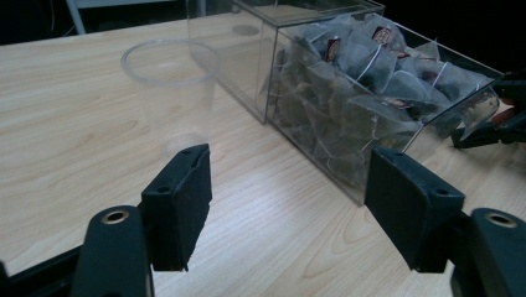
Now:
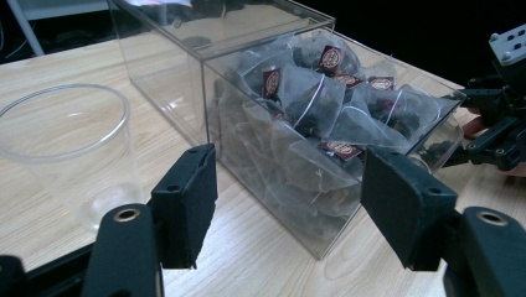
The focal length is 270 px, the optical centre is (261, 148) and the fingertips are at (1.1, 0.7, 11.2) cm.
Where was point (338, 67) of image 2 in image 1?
[387, 45]
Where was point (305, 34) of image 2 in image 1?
[360, 16]
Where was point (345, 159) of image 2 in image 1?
[399, 107]
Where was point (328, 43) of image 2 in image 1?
[379, 25]
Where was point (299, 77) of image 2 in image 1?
[358, 46]
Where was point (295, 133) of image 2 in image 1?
[358, 85]
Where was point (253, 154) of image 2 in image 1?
[310, 111]
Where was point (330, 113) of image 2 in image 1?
[384, 76]
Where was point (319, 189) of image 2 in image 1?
[371, 136]
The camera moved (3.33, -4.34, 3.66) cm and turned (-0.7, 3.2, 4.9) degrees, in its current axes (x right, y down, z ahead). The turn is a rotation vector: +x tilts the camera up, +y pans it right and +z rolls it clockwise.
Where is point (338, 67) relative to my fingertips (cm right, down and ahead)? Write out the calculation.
In image 1: (387, 45)
Lens distortion: small
Without the rotation = (387, 45) rotated by (0.7, -3.2, -4.9) degrees = (361, 34)
Parallax in y = 34 - 67 = -33 px
Pixels from centre = 34 - 148 = -114 px
Depth = (focal length * move down - pixels from centre * move ahead) / parallax = (270 * (-4.34) - (-114) * 3.66) / (-33) = (-1171.8 - (-417.24)) / (-33) = -754.56 / (-33) = 22.9 cm
Right of the camera = (x - centre x) * depth / focal length = (338 - 261) * 22.9 / 270 = 6.5 cm
Down from the camera = (y - centre y) * depth / focal length = (67 - 148) * 22.9 / 270 = -6.9 cm
From the fingertips = (right, down, depth) - fingertips = (6.5, -6.9, 22.9) - (1.1, 0.7, 11.2) = (5.4, -7.6, 11.7) cm
If I closed now, would that point be between the fingertips? no
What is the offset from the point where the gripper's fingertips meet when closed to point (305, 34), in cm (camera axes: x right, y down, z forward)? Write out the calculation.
In image 1: (360, 16)
Lens distortion: small
Without the rotation = (360, 16) rotated by (0.7, -3.2, -4.9) degrees = (332, 7)
Parallax in x = 332 - 305 = 27 px
Pixels from centre = 332 - 261 = 71 px
Depth = (focal length * move right - pixels from centre * move ahead) / parallax = (270 * 3.33 - 71 * 3.66) / 27 = (899.1 - 259.86) / 27 = 639.24 / 27 = 23.7 cm
Right of the camera = (x - centre x) * depth / focal length = (305 - 261) * 23.7 / 270 = 3.9 cm
Down from the camera = (y - centre y) * depth / focal length = (34 - 148) * 23.7 / 270 = -10.0 cm
From the fingertips = (right, down, depth) - fingertips = (3.9, -10.0, 23.7) - (1.1, 0.7, 11.2) = (2.8, -10.7, 12.5) cm
If I closed now, would that point be between the fingertips? no
